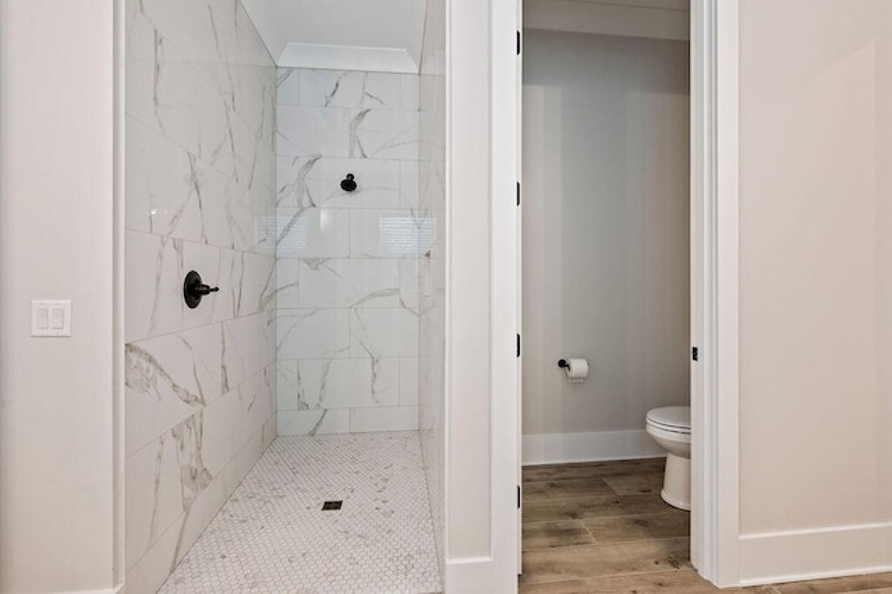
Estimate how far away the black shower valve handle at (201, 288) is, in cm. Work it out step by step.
Edge pixels: (189, 308), (217, 286)
Actual size: about 14.5 cm
Size in the image = sqrt((217 - 189)^2 + (308 - 286)^2) = 36 px
Focal length: about 460 px
Depth = focal length * actual size / size in the image = 460 * 14.5 / 36 = 185.3 cm
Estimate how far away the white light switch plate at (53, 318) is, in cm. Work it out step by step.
Edge pixels: (31, 318), (71, 318)
Actual size: about 12.0 cm
Size in the image = 71 - 31 = 40 px
Depth = focal length * actual size / size in the image = 460 * 12.0 / 40 = 138.0 cm
